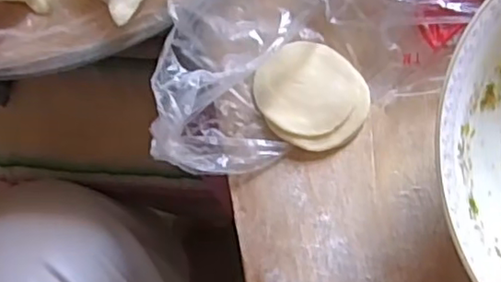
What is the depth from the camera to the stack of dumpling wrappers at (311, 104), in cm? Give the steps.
Opposite edges: (252, 97), (370, 97)
Real size across the line of sight ≈ 6.5 cm
Apparent size = 370 - 252 = 118 px
Focal length ≈ 610 px
Depth = focal length * real size / apparent size = 610 * 6.5 / 118 = 33.6 cm
